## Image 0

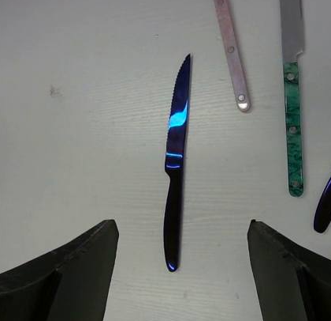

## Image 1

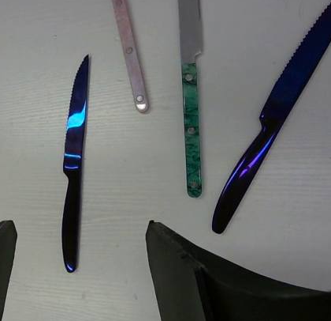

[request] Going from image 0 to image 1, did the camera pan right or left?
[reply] Right
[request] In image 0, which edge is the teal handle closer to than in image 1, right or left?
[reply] Right
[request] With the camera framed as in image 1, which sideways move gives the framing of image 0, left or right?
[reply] Left
